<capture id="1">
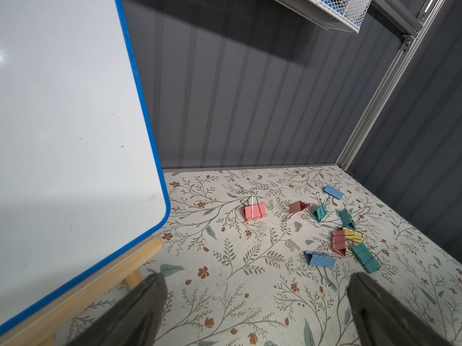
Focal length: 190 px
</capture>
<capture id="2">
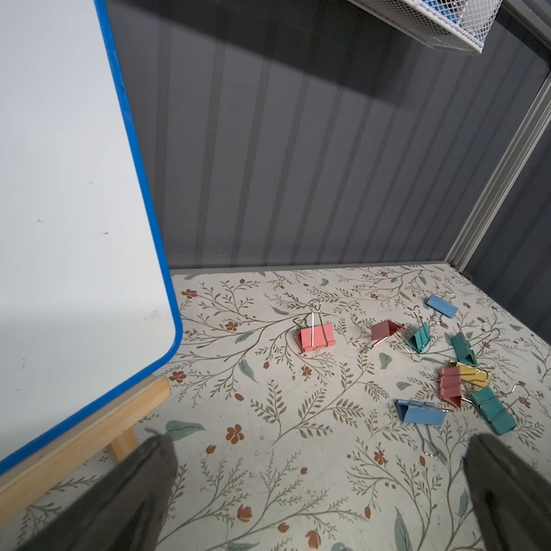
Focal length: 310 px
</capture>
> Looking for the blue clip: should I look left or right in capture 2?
right
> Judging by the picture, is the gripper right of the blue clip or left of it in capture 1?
left
